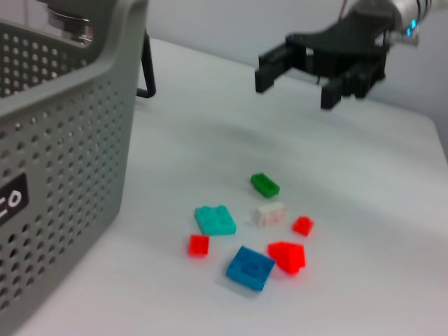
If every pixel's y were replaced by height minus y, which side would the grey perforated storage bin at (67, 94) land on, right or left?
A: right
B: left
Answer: B
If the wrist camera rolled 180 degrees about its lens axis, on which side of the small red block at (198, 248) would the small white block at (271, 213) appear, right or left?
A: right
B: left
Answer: B
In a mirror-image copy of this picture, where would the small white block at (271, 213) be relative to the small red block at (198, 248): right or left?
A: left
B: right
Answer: A
